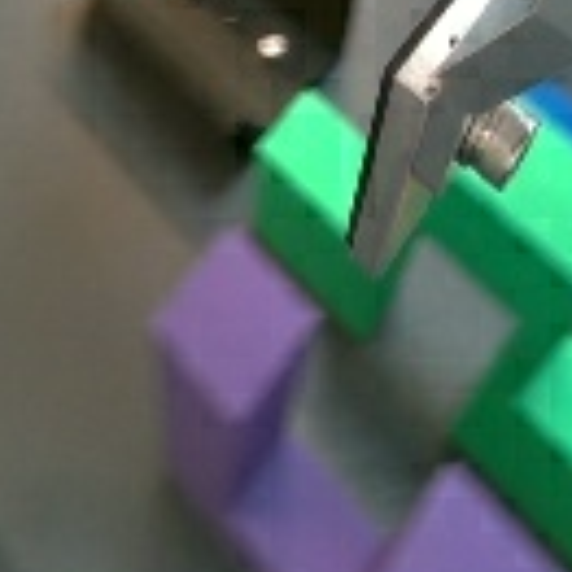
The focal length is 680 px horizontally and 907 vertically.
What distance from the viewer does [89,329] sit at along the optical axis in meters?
0.275

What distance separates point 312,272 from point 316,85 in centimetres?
8.0

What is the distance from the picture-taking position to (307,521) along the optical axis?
0.223 m

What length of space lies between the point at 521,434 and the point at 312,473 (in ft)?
0.236

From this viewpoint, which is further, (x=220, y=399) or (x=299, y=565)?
(x=299, y=565)

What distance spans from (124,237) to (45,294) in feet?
0.125

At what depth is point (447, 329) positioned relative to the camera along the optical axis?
0.293 metres

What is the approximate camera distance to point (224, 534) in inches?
9.72

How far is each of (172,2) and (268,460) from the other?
0.619ft

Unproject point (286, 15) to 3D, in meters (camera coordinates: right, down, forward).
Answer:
(0.000, -0.101, 0.337)

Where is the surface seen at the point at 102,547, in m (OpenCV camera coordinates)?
(-0.067, 0.072, 0.246)

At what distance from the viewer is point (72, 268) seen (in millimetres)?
283

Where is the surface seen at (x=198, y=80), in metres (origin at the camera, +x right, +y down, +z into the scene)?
(-0.036, -0.064, 0.279)

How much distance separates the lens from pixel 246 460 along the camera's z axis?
198 millimetres

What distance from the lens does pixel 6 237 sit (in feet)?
0.932

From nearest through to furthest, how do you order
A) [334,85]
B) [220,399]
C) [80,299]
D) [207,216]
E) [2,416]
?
[220,399] < [2,416] < [80,299] < [207,216] < [334,85]

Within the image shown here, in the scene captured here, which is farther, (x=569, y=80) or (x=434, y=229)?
(x=569, y=80)

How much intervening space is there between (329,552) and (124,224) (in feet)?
0.451

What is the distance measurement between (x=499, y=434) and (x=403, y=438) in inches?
1.44

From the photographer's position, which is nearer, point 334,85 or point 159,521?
point 159,521

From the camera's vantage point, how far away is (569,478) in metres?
0.239

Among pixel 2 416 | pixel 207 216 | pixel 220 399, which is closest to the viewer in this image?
pixel 220 399

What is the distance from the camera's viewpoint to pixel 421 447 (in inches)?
10.79
